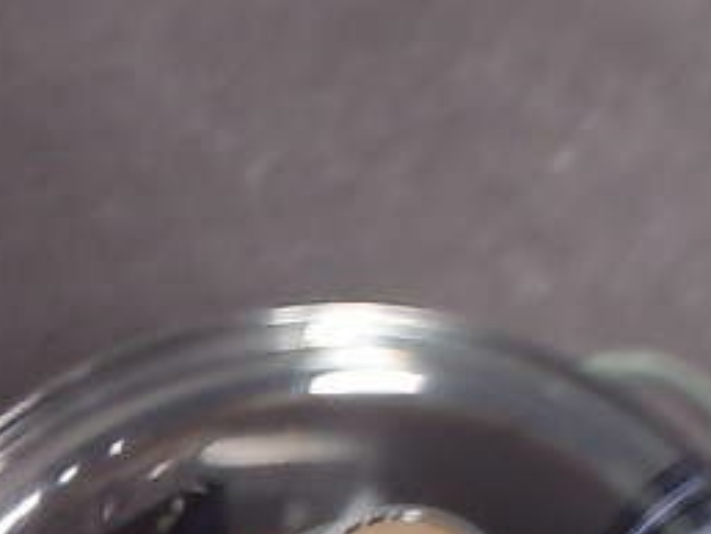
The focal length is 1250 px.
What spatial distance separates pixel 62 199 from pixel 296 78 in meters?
0.14

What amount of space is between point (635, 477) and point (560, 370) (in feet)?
0.13

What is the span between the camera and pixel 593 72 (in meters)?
0.69

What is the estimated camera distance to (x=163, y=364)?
1.194 feet

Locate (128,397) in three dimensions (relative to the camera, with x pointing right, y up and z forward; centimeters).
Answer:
(-6.0, -3.6, 35.7)

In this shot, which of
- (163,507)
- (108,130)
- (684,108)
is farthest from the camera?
(684,108)

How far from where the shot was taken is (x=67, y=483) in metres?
0.34

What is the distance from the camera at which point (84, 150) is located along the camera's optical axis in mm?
604

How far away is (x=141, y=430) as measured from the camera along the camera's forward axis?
0.35 m

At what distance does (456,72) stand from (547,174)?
0.276 ft

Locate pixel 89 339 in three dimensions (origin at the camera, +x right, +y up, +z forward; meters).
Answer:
(-0.105, -0.029, 0.532)

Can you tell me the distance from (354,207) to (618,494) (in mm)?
265

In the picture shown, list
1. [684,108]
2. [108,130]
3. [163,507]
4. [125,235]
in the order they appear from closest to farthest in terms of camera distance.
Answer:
[163,507], [125,235], [108,130], [684,108]

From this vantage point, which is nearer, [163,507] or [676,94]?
[163,507]

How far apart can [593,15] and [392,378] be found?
1.361 ft

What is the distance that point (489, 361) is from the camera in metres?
0.38

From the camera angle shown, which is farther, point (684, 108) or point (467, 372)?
point (684, 108)

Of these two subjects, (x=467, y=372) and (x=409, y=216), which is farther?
(x=409, y=216)

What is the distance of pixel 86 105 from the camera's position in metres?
0.62

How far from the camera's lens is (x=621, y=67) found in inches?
27.57

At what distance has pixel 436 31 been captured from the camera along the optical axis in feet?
2.29

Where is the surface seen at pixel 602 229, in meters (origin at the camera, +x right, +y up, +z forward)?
(0.121, 0.019, 0.611)

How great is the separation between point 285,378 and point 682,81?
1.346 ft
